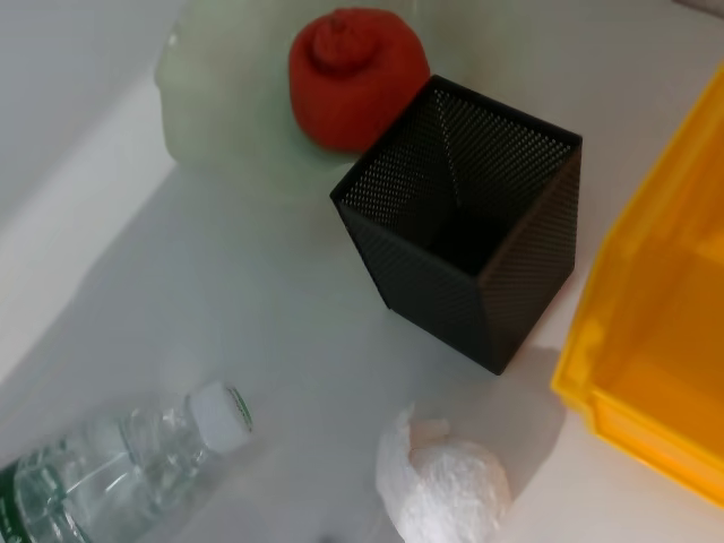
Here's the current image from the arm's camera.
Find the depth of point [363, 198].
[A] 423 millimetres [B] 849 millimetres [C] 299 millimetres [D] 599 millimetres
[C] 299 millimetres
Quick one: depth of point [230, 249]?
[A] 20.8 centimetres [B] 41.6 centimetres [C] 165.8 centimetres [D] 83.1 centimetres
[B] 41.6 centimetres
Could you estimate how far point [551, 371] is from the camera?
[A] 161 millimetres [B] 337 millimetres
[B] 337 millimetres
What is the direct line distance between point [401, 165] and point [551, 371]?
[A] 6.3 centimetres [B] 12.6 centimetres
[B] 12.6 centimetres
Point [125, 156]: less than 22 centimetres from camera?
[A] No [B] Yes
[A] No
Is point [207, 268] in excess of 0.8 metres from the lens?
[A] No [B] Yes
[A] No
